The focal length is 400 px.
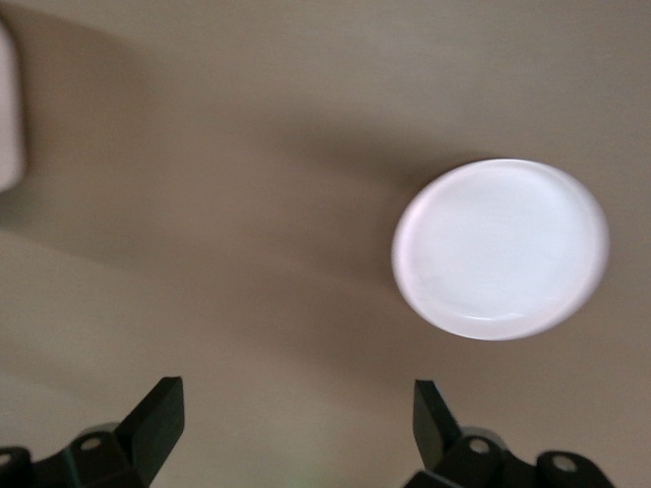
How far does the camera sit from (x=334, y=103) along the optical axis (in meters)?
0.367

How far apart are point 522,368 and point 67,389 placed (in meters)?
0.609

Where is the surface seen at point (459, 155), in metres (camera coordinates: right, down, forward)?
(0.121, -0.084, 0.362)

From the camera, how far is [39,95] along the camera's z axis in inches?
16.43

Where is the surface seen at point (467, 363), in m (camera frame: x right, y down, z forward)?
(0.154, 0.131, 0.434)

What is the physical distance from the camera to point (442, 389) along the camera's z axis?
451 millimetres

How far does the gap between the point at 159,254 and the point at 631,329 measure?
51.0 cm

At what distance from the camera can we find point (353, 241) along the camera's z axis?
0.410 meters

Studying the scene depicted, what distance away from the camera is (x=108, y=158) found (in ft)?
1.404

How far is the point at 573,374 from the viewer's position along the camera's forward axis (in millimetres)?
416

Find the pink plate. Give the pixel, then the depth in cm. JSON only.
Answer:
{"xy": [500, 248], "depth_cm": 38.0}

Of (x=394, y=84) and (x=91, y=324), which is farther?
(x=91, y=324)

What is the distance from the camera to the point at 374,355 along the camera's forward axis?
0.452m

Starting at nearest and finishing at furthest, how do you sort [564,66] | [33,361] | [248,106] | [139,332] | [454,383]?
[564,66] → [248,106] → [454,383] → [139,332] → [33,361]

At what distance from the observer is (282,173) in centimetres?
39.9

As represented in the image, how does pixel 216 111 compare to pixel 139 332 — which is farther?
pixel 139 332

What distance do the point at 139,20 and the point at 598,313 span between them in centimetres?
53.2

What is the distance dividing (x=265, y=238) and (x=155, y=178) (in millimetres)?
137
